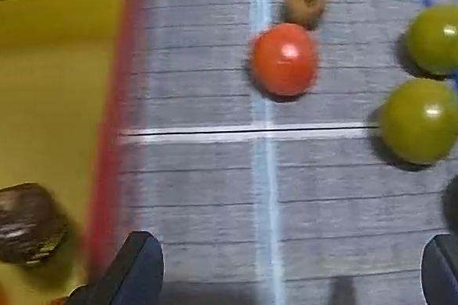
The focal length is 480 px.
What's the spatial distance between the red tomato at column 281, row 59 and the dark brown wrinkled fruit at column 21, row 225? about 13.0 cm
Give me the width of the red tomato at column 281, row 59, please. about 3.0 cm
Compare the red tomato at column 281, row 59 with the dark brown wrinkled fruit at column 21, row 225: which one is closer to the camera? the dark brown wrinkled fruit
